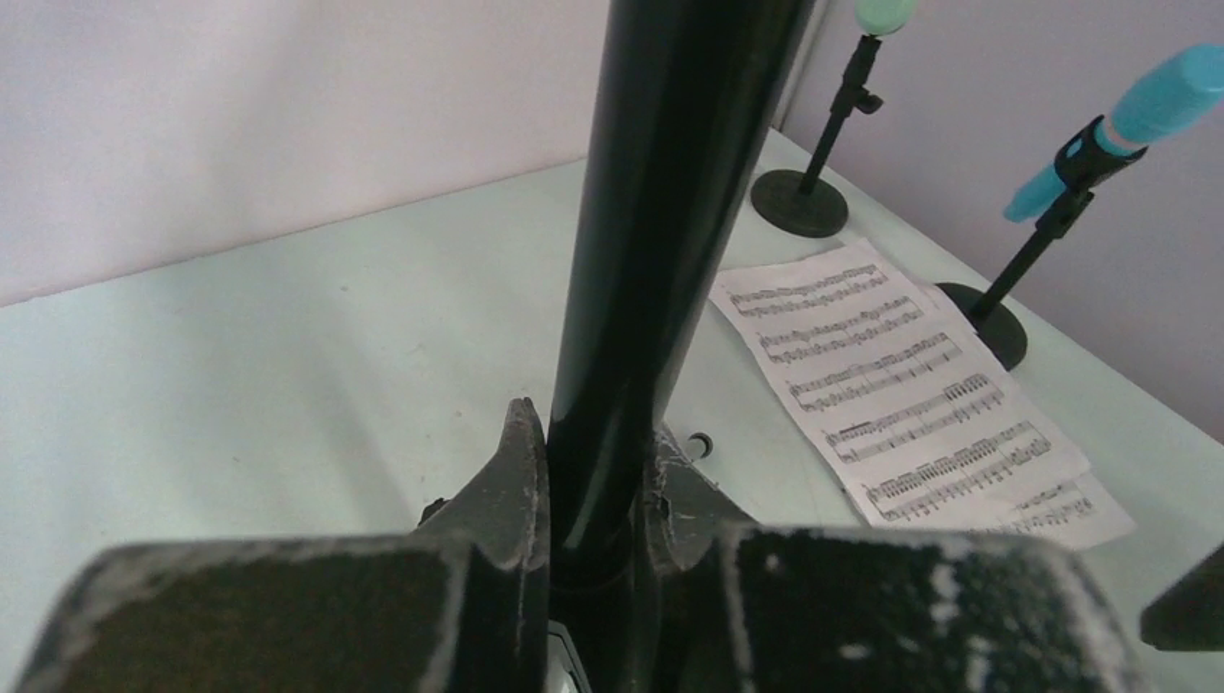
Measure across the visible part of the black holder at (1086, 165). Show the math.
Actual size ≈ 19.0 cm
Edges: (974, 328), (1129, 155)
Size in pixels = √((1129 - 974)² + (328 - 155)²) = 232 px
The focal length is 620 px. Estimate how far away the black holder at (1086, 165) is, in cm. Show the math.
Distance = focal length · actual size / size in pixels = 620 · 19.0 / 232 = 50.8 cm
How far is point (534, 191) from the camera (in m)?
0.654
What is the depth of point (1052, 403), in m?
0.566
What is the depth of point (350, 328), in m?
0.493
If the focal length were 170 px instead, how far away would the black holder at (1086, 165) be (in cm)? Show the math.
Distance = focal length · actual size / size in pixels = 170 · 19.0 / 232 = 13.9 cm
